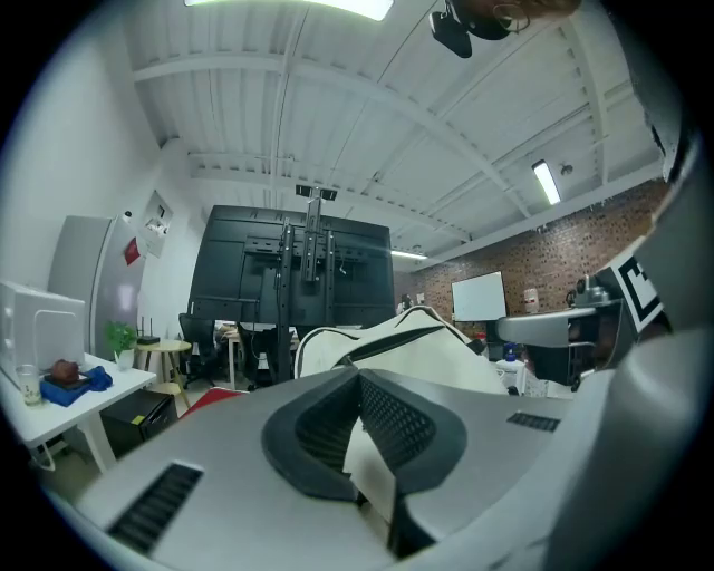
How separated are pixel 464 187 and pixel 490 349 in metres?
3.052

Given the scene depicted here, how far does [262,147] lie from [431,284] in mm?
5032

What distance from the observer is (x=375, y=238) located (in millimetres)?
1138

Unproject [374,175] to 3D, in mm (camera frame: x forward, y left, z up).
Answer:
(2169, -246, 1544)

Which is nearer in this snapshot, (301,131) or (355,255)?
(355,255)

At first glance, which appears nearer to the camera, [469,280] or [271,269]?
[271,269]

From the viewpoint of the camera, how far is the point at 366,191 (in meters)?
2.505

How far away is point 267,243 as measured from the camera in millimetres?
793

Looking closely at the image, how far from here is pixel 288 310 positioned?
0.727 metres

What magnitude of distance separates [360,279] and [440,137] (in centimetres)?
199.3

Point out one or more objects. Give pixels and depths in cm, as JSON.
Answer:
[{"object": "backpack", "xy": [418, 340], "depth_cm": 23.1}]

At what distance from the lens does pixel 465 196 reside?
2.478m

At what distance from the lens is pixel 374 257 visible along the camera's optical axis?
1090mm

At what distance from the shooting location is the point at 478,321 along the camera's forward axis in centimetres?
297.2

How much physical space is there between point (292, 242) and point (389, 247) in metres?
0.669

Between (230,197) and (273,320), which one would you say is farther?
(230,197)

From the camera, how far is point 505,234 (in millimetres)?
2954

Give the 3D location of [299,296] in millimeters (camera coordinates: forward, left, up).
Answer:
(835, 295, -67)
